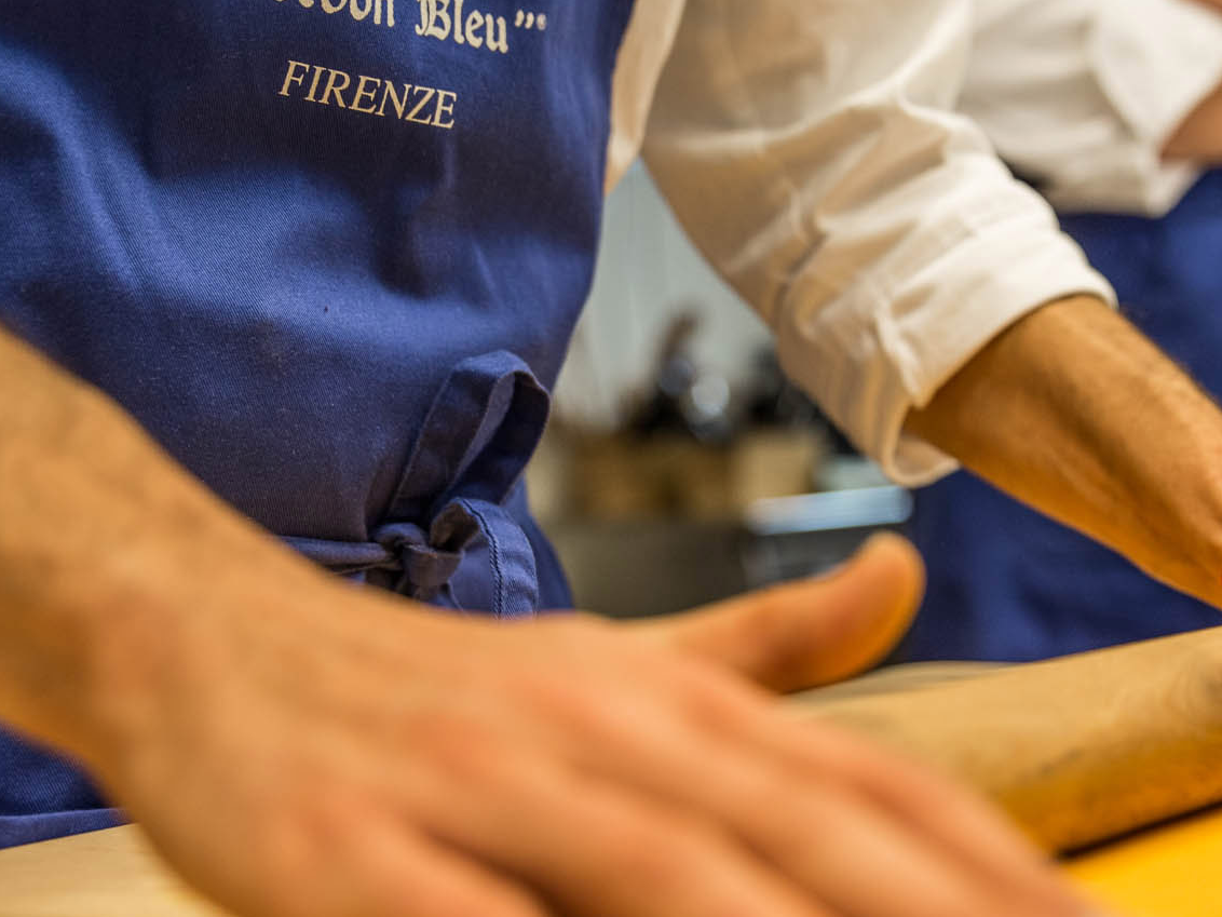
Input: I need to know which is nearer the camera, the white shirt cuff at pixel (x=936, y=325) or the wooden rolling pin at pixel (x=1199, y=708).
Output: the wooden rolling pin
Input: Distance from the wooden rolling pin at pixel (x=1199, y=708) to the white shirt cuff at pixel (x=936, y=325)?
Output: 34.5 centimetres
